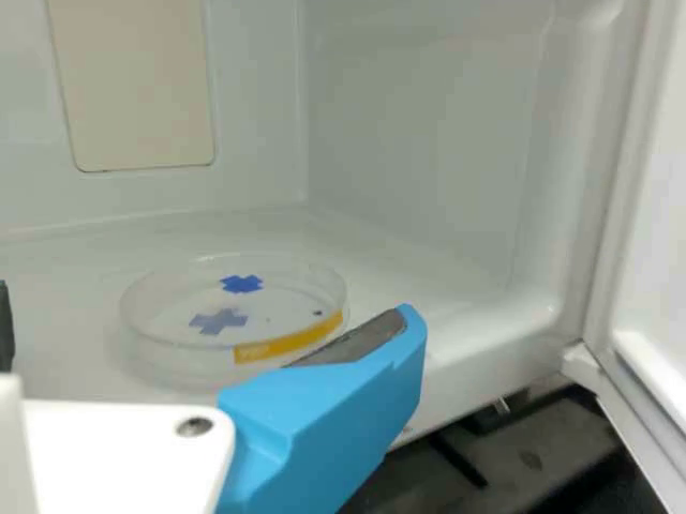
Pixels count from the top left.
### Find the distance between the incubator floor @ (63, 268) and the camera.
around 310 mm

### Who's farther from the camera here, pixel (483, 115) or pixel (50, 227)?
pixel (50, 227)

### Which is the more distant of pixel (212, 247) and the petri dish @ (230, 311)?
pixel (212, 247)

